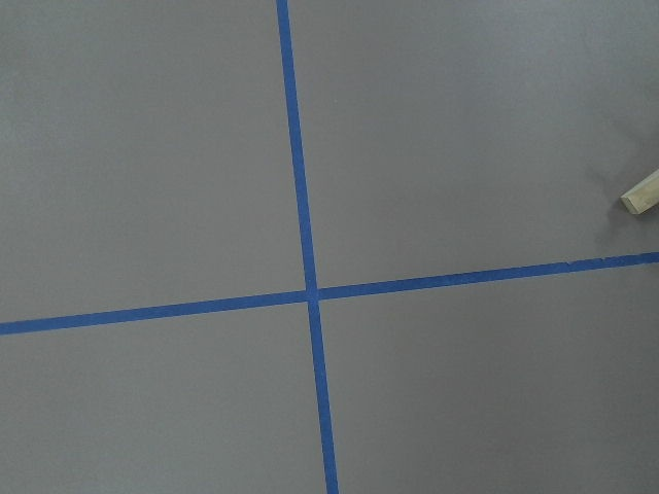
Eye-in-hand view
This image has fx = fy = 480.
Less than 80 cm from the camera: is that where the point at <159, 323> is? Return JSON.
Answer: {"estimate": true}
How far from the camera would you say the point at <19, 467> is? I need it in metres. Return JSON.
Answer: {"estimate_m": 0.404}
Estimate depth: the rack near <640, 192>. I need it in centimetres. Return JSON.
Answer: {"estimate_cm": 42.3}
